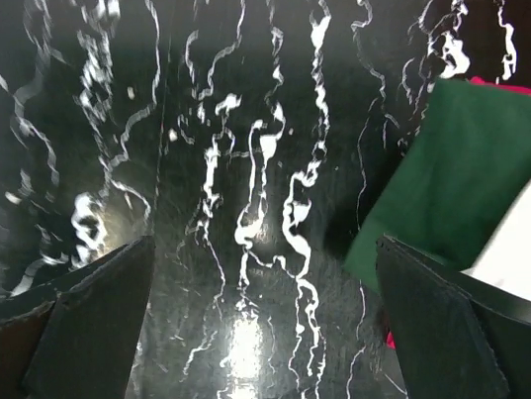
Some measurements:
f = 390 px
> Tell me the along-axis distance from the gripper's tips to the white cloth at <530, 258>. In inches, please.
around 1.4 inches
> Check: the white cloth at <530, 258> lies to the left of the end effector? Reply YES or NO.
NO
